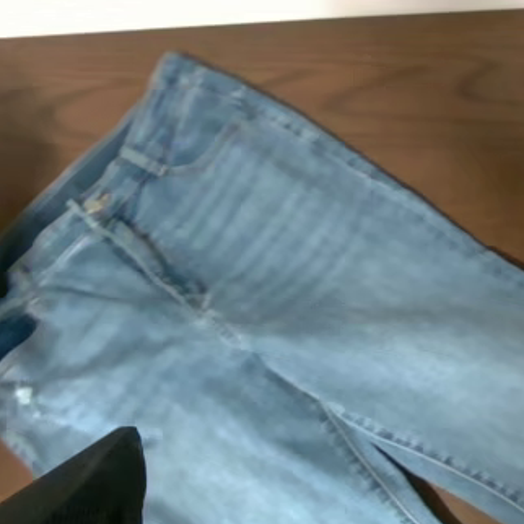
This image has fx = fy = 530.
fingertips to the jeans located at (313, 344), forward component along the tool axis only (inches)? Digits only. 12.3
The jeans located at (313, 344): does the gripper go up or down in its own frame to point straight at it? down
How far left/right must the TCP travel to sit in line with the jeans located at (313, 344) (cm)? left: 2.5
